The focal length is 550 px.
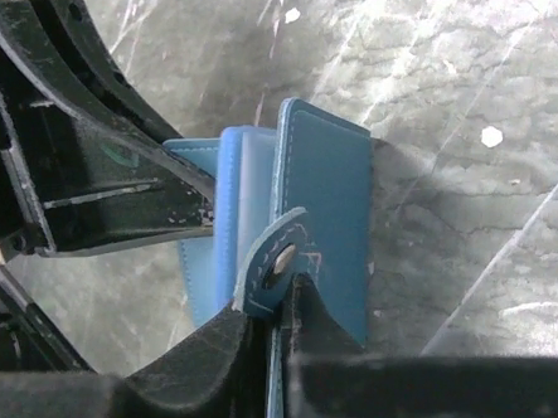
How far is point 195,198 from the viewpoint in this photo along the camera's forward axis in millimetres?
218

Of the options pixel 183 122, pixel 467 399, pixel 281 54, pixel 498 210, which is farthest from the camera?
pixel 183 122

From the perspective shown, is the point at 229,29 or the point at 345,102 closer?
the point at 345,102

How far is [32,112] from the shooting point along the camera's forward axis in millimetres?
210

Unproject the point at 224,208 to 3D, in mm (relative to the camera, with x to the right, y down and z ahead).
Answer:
(-16, 0, 170)

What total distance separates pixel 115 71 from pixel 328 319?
17.5 centimetres

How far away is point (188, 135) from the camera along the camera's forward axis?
1.002 ft

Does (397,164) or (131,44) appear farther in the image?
(131,44)

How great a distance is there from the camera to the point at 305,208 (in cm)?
17.0

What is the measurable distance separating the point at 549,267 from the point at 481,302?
2.6 centimetres

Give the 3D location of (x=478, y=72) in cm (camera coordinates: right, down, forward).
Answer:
(6.7, -4.6, 18.2)

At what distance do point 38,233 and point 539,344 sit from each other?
189mm

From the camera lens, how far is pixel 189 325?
0.31m

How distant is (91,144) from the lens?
216 mm

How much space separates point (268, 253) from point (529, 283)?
0.09 metres

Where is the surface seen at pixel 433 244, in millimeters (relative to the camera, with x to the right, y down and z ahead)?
(56, 13, 195)

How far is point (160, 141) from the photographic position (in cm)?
22.4

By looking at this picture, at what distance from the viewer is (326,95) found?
23.2 cm

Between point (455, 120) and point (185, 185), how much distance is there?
4.09 inches

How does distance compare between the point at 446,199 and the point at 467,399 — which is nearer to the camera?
the point at 467,399

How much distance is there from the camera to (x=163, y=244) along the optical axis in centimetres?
32.6

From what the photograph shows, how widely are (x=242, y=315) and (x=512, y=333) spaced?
0.11 meters

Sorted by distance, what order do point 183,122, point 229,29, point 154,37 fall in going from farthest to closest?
point 154,37
point 183,122
point 229,29
